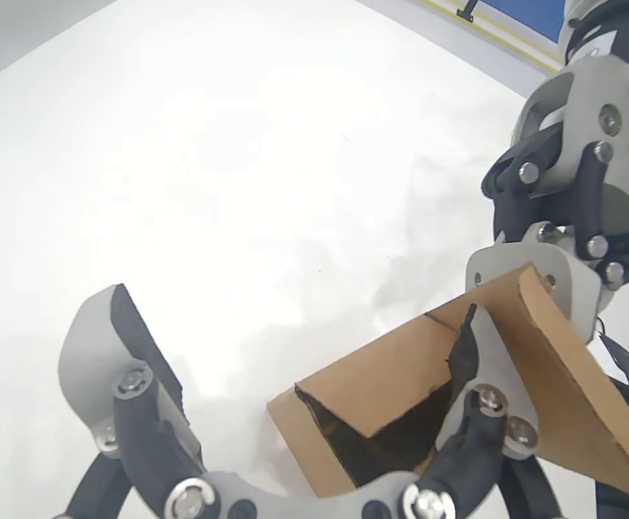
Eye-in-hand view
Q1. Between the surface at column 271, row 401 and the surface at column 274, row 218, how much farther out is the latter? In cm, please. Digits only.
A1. 7.9

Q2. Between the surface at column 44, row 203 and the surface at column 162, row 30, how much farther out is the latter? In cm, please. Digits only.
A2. 13.6

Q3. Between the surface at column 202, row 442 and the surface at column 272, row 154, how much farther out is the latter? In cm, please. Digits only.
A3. 13.4

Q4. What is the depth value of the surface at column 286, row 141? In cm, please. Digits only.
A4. 31.0

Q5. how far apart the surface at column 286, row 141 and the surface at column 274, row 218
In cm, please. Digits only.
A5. 9.5

